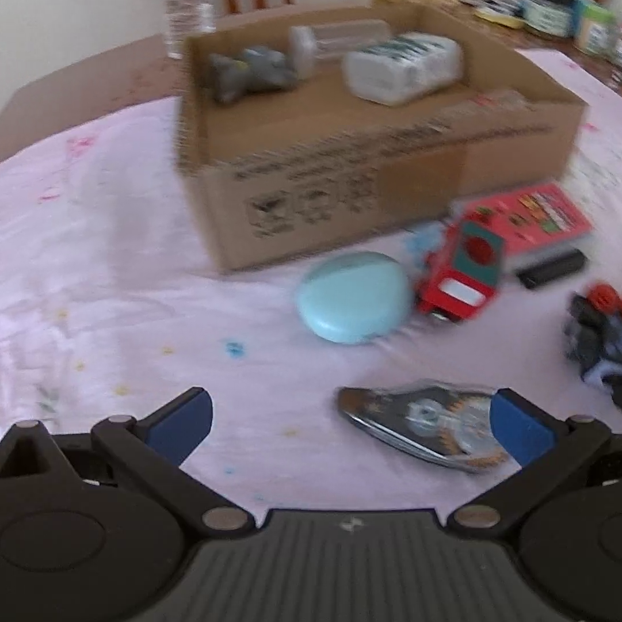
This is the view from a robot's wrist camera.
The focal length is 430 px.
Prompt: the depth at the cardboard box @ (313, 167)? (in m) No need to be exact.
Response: Roughly 0.20 meters

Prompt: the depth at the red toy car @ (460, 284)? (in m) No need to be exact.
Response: Roughly 0.18 meters

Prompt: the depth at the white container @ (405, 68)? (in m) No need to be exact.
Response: Roughly 0.29 meters

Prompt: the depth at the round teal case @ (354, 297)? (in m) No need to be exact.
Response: Roughly 0.21 meters

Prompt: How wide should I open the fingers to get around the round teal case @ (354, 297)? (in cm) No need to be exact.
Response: Roughly 6 centimeters

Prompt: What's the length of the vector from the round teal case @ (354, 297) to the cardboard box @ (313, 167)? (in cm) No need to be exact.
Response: Roughly 7 centimeters

